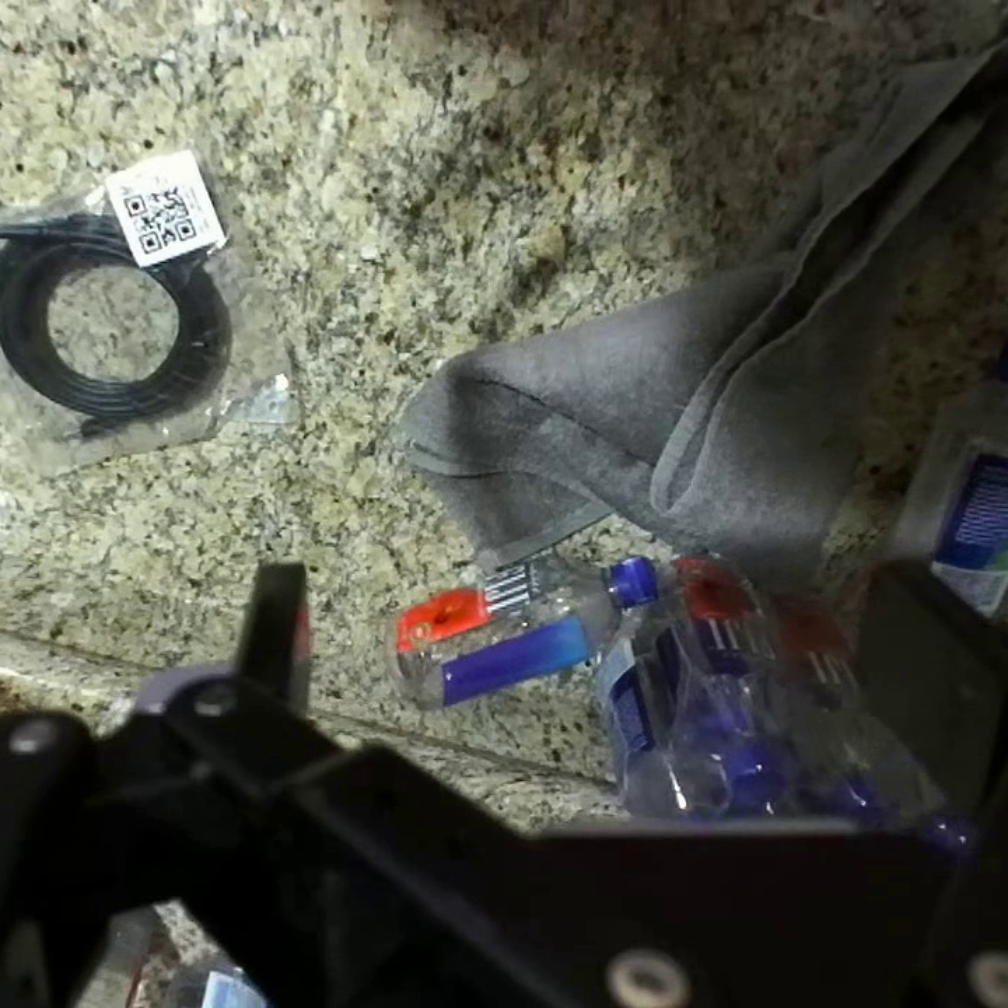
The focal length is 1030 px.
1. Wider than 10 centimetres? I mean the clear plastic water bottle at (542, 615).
no
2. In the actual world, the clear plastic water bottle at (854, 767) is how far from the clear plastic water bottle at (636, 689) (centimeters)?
13.7 centimetres
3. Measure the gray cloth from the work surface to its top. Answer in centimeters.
11.7 centimetres
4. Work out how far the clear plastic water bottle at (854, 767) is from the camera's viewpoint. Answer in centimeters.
57.0 centimetres
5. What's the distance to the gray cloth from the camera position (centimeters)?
53.5 centimetres
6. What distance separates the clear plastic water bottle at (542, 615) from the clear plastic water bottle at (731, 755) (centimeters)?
17.7 centimetres
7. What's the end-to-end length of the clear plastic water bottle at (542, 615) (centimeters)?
18.3 centimetres
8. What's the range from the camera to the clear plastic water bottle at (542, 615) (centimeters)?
70.0 centimetres
